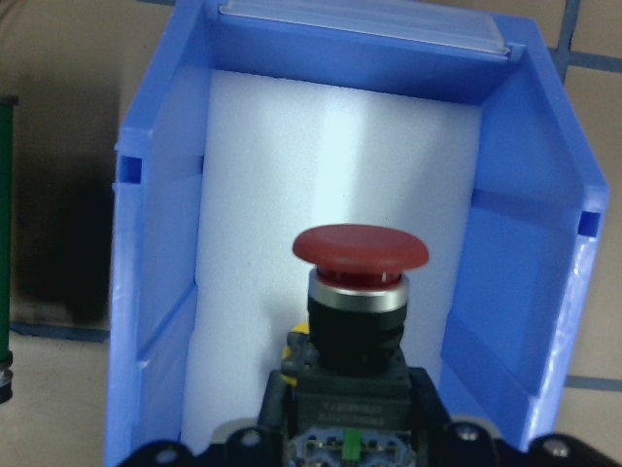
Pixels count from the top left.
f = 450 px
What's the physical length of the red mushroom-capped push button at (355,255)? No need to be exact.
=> My estimate is 0.04 meters.
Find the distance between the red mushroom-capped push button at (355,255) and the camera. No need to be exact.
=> Close to 0.13 meters.
